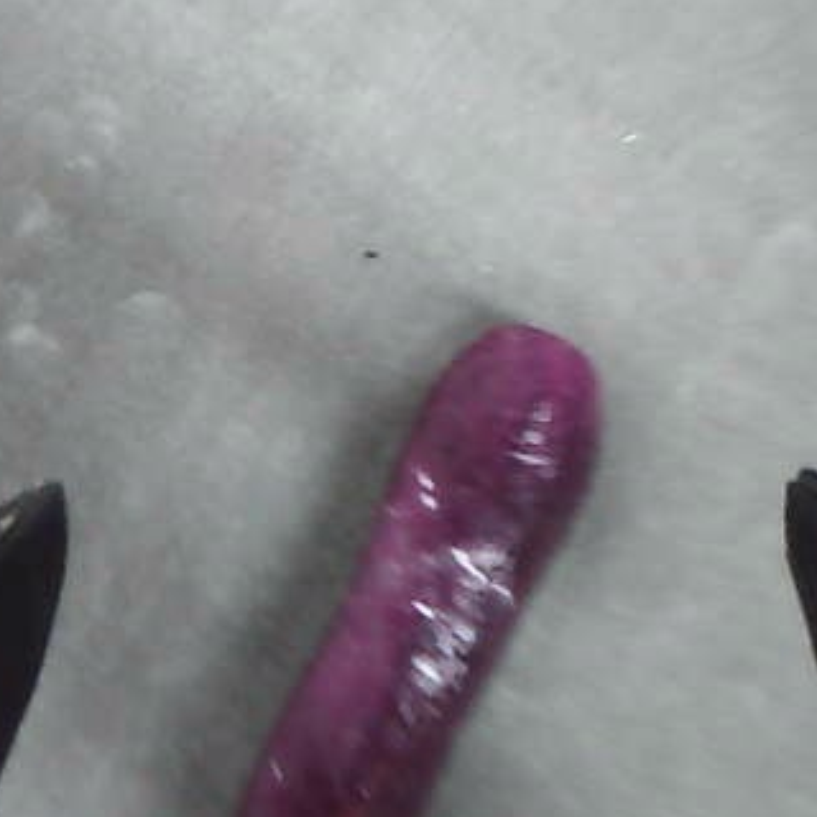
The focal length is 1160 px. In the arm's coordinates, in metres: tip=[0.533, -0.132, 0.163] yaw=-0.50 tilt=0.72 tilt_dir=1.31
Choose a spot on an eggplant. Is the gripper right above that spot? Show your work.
Eggplant: pixel (437, 637)
Going straight down, the gripper lands at: (560, 597)
Error right in the image ≈ -0.022 m
Error up in the image ≈ -0.010 m
Image right, in the arm's axes = (cos(yaw), sin(yaw)) = (cos(-0.50), sin(-0.50)) = (0.878, -0.479)
Image up, in the arm's axes = (-sin(yaw), cos(yaw)) = (0.479, 0.878)
Move = error right · image right + error up · image up = -0.022 · (0.878, -0.479) + (-0.010) · (0.479, 0.878) = (-0.024, 0.002) m
Target = tip + move = (0.533, -0.132) + (-0.024, 0.002) = (0.509, -0.130) m
Length of the move = √((-0.024)² + 0.002²) = 0.024 m
Lined up (within 0.02 m)? 0.024 ≥ 0.02, so no
